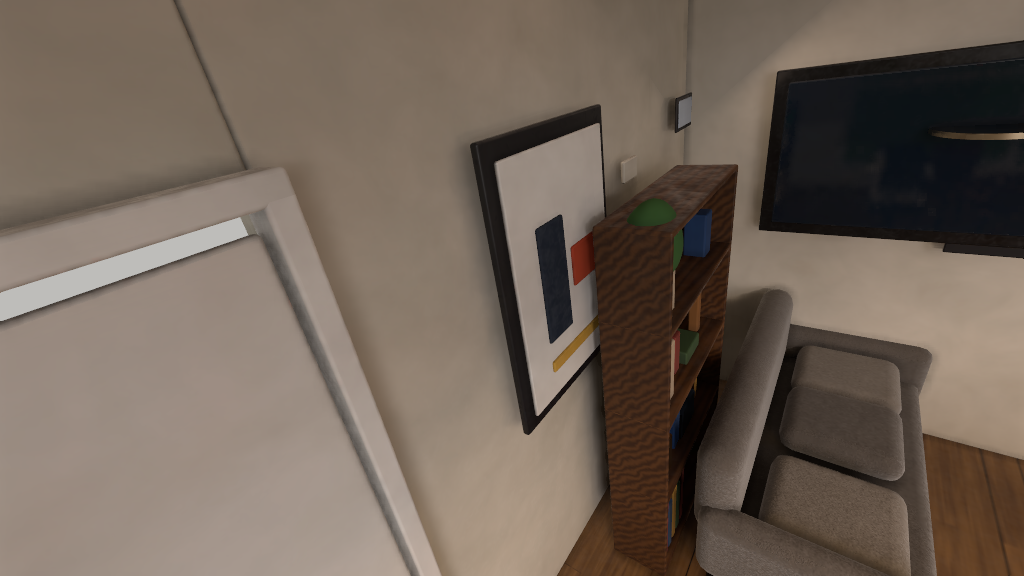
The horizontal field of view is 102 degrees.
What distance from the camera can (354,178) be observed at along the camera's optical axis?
3.063ft

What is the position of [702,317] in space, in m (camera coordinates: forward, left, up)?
(2.318, -1.054, -0.163)

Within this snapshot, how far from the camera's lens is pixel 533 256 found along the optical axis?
1.34 m

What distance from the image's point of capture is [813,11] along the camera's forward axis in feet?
6.83

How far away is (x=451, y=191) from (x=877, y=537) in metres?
2.08

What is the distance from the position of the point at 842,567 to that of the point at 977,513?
139.7 centimetres

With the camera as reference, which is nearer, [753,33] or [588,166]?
[588,166]

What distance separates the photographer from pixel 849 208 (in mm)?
2249

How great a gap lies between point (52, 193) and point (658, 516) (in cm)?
222.9

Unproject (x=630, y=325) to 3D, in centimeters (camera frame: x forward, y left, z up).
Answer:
(154.9, -43.8, -13.9)

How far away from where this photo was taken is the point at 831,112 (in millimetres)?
2120

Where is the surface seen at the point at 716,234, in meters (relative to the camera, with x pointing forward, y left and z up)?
(2.084, -1.017, 0.266)

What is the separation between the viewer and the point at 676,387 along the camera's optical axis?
1.87 m

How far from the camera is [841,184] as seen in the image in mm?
2224

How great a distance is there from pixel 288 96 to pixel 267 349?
0.48 meters

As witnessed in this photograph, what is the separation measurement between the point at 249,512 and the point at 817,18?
2973 millimetres

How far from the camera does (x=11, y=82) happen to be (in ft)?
1.76

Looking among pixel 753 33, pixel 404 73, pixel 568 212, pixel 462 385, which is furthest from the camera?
pixel 753 33

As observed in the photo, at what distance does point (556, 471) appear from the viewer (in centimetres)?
199.4

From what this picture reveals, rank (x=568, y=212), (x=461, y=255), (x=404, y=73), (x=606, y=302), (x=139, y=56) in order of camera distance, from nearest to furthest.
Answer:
(x=139, y=56)
(x=404, y=73)
(x=461, y=255)
(x=568, y=212)
(x=606, y=302)

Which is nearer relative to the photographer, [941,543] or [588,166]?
[588,166]

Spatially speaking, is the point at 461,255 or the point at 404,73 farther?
the point at 461,255

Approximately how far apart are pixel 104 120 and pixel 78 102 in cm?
3.1
